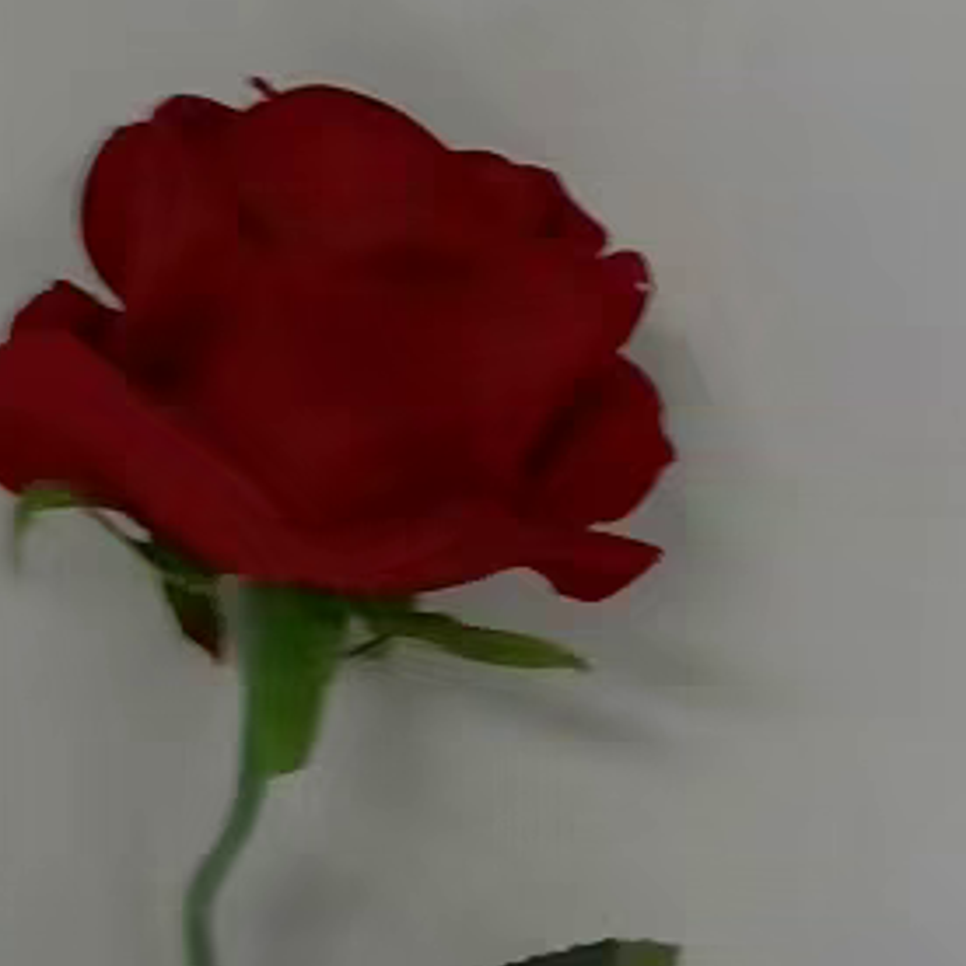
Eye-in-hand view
Looking at the picture, what's the actual width of the red rose at [320, 337]? (Unit: centimeters) Round it. Answer: 6
Compute the real length of the red rose at [320, 337]. (Unit: centimeters) Round it. Answer: 8
